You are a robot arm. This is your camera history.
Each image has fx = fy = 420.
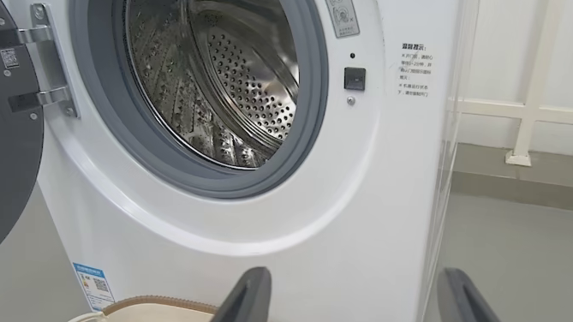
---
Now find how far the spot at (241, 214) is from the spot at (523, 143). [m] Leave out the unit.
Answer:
0.89
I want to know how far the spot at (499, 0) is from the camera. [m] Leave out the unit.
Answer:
1.05
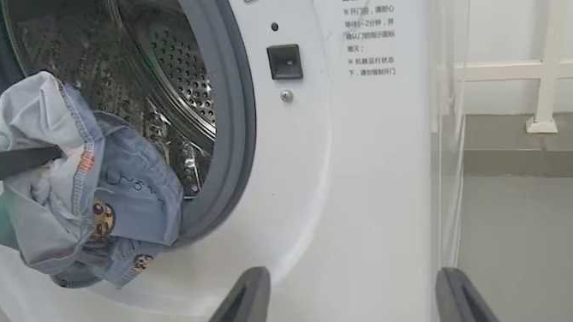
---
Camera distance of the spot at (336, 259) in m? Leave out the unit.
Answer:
0.31
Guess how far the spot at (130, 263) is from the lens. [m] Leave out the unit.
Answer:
0.36
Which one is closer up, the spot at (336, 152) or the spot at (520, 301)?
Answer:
spot at (336, 152)
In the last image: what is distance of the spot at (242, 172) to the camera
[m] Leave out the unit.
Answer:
0.34
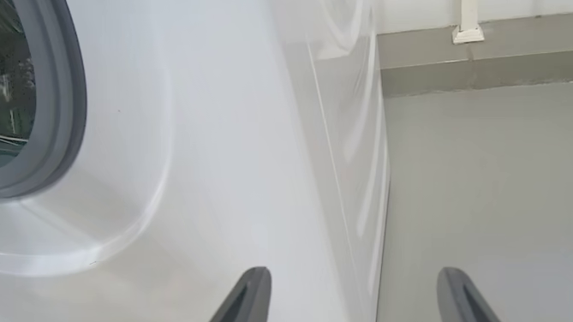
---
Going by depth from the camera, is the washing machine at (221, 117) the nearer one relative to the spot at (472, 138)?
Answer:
yes
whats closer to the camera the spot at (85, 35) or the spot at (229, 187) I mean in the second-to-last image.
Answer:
spot at (229, 187)
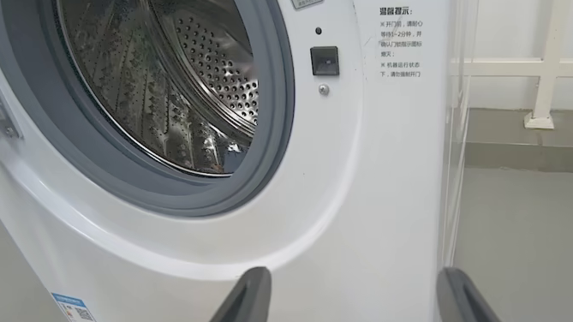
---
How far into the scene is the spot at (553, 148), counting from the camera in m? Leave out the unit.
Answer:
0.94
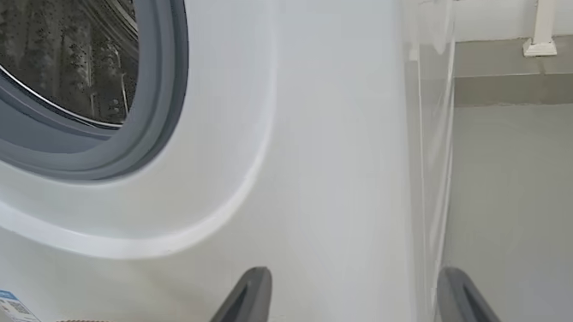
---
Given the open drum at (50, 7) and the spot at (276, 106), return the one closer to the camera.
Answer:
spot at (276, 106)
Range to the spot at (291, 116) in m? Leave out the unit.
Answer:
0.25
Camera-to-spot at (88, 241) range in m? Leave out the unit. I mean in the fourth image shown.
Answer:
0.53
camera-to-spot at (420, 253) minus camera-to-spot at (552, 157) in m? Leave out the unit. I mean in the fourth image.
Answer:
-0.60
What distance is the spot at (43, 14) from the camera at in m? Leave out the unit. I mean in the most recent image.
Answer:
0.56
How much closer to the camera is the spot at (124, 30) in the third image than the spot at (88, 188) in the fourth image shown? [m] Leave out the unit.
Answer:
0.26
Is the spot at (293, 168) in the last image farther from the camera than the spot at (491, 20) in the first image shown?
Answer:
no
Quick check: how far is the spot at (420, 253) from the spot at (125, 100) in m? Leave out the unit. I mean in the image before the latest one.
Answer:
0.45
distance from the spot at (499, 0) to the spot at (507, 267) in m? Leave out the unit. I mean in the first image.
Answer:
0.67
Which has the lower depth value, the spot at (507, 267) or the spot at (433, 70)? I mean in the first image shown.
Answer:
spot at (433, 70)
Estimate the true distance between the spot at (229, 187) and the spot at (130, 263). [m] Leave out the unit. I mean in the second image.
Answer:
0.11
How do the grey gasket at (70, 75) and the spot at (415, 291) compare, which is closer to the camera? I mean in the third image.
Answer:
grey gasket at (70, 75)
